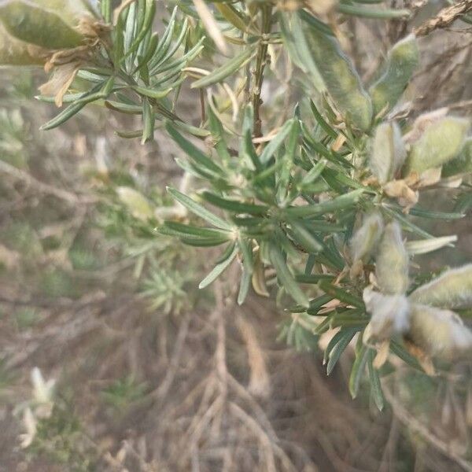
Q: Would you mind estimating how wide the hairy seed pod seen at (341, 79) is?
A. 2 centimeters B. 1 centimeter
A: B. 1 centimeter
Q: What is the true length of the hairy seed pod seen at (341, 79), not its size in pixels?
A. 1 centimeter B. 3 centimeters C. 2 centimeters
A: B. 3 centimeters
